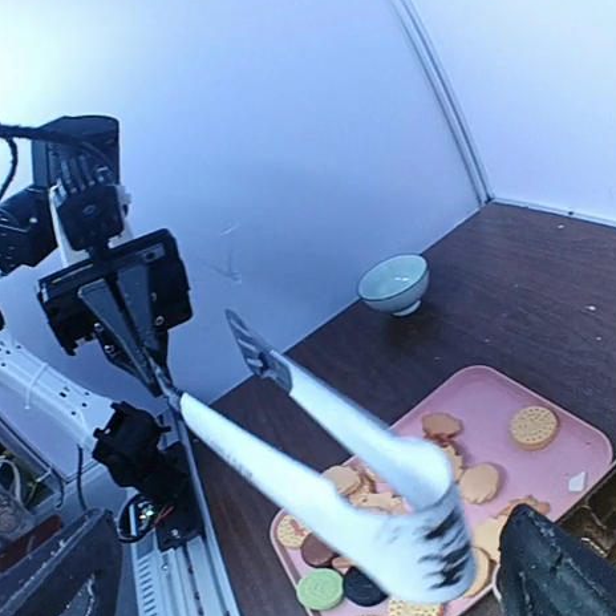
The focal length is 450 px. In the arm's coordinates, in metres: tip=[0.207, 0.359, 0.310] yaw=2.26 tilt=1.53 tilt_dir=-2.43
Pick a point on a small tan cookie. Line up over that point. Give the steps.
Small tan cookie: pixel (535, 425)
Spot straight below the gripper: below the image
Error right in the image ≈ 0.108 m
Error up in the image ≈ 0.234 m
Image right, in the arm's axes = (cos(yaw), sin(yaw)) = (cos(2.26), sin(2.26)) = (-0.636, 0.772)
Image up, in the arm's axes = (-sin(yaw), cos(yaw)) = (-0.772, -0.636)
Move = error right * image right + error up * image up = 0.108 * (-0.636, 0.772) + 0.234 * (-0.772, -0.636) = (-0.249, -0.065) m
Goal = tip + move = (0.207, 0.359) + (-0.249, -0.065) = (-0.042, 0.294) m
Length of the move = sqrt((-0.249)^2 + (-0.065)^2) = 0.257 m
Already lined up (within 0.02 m)? 0.257 >= 0.02, so no
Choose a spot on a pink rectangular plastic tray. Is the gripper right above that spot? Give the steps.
Pink rectangular plastic tray: pixel (478, 394)
Spot straight below the gripper: below the image
Error right in the image ≈ 0.071 m
Error up in the image ≈ 0.314 m
Image right, in the arm's axes = (cos(yaw), sin(yaw)) = (cos(2.26), sin(2.26)) = (-0.636, 0.772)
Image up, in the arm's axes = (-sin(yaw), cos(yaw)) = (-0.772, -0.636)
Move = error right * image right + error up * image up = 0.071 * (-0.636, 0.772) + 0.314 * (-0.772, -0.636) = (-0.288, -0.145) m
Goal = tip + move = (0.207, 0.359) + (-0.288, -0.145) = (-0.081, 0.214) m
Length of the move = sqrt((-0.288)^2 + (-0.145)^2) = 0.322 m
Lined up (within 0.02 m)? 0.322 >= 0.02, so no
